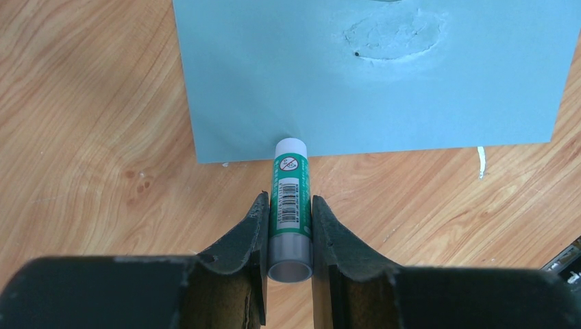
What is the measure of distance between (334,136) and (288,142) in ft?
0.108

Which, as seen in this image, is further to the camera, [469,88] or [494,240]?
[494,240]

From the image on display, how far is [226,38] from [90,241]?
15.8 centimetres

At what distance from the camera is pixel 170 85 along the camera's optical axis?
0.535 feet

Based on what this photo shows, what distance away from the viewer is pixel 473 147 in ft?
0.610

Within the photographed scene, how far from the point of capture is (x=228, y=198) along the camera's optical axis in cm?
18.8

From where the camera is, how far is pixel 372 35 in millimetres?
159

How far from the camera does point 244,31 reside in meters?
0.155

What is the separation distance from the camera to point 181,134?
6.81 inches

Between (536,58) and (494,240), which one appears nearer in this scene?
(536,58)

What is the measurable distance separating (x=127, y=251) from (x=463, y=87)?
23.6 cm

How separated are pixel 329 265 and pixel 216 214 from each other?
131 mm

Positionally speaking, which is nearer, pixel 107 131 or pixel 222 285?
pixel 222 285

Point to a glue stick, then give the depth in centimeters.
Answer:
(290, 171), 14.3 centimeters

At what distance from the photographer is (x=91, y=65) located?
0.157m

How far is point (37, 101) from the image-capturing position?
162mm

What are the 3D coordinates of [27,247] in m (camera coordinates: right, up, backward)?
(-0.176, -0.052, -0.192)

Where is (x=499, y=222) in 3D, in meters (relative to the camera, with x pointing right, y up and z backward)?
(0.144, -0.039, -0.207)
